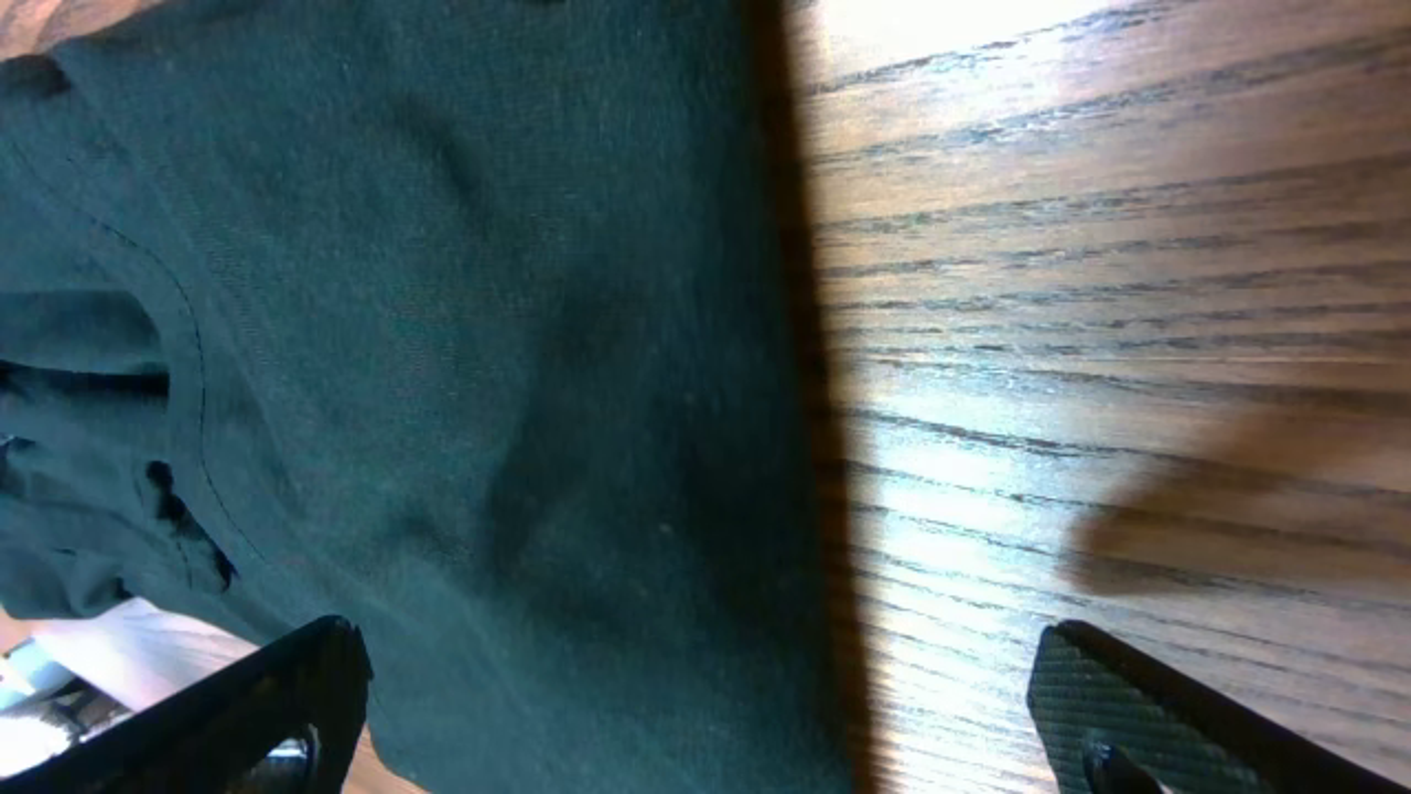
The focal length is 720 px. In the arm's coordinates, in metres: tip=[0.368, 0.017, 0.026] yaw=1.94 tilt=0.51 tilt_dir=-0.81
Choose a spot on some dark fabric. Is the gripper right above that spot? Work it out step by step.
Dark fabric: at (400, 404)
Where the gripper would land: (781, 517)
Error right in the picture ≈ -0.078 m
Error up in the picture ≈ 0.001 m
Picture right, in the arm's axes = (cos(yaw), sin(yaw)) = (cos(1.94), sin(1.94)) = (-0.361, 0.933)
Picture up, in the arm's axes = (-sin(yaw), cos(yaw)) = (-0.933, -0.361)
Move = error right × picture right + error up × picture up = -0.078 × (-0.361, 0.933) + 0.001 × (-0.933, -0.361) = (0.027, -0.073) m
Target = tip + move = (0.368, 0.017) + (0.027, -0.073) = (0.395, -0.056) m
Distance to move = √(0.027² + (-0.073)²) = 0.078 m
Lined up (within 0.02 m)? 0.078 ≥ 0.02, so no
